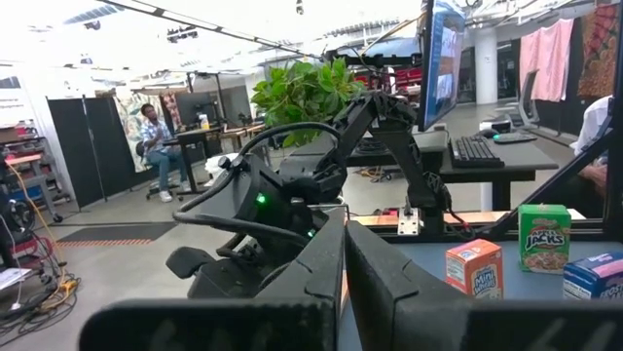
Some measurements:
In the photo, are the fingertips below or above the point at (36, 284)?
The fingertips appear above the point at (36, 284) in the photo.
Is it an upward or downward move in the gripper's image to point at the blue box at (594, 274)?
In the picture, down.
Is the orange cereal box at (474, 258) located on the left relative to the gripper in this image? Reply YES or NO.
NO
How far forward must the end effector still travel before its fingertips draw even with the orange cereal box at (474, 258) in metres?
Estimated 0.289m.
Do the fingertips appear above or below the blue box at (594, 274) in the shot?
The fingertips appear above the blue box at (594, 274) in the shot.
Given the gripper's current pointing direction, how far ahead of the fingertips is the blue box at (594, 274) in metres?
About 0.219m.
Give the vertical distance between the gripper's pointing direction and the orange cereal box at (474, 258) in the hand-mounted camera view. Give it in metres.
Move 0.207m down.
